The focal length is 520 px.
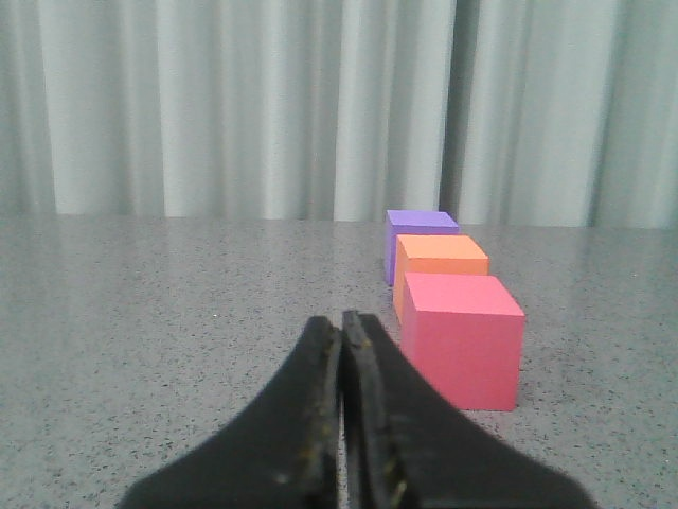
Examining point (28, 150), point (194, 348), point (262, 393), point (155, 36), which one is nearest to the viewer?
point (262, 393)

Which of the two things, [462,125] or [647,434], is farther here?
[462,125]

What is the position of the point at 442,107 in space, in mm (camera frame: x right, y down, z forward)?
(135, -163, 689)

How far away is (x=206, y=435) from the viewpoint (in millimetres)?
270

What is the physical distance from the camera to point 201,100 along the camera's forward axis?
69.1 centimetres

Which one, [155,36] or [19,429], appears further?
[155,36]

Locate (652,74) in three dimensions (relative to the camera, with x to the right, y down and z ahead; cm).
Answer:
(42.4, -21.2, 71.1)

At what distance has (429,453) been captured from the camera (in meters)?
0.065

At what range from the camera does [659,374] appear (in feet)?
1.134

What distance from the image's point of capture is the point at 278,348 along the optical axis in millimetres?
362

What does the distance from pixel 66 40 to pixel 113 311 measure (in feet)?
1.370

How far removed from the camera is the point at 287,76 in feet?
2.213

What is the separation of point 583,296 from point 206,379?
13.42 inches

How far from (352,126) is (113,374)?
17.96 inches

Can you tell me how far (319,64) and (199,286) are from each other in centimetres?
36.7

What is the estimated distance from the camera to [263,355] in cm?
35.2

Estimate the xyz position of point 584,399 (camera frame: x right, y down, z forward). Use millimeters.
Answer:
(147, 101, 315)

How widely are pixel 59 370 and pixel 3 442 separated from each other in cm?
6.9

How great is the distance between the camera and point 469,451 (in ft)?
0.218

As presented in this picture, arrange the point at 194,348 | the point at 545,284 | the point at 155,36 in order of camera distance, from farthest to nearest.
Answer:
the point at 155,36
the point at 545,284
the point at 194,348

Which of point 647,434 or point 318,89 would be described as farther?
point 318,89

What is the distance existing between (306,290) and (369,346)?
1.218 ft

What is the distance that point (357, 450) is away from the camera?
0.093 m
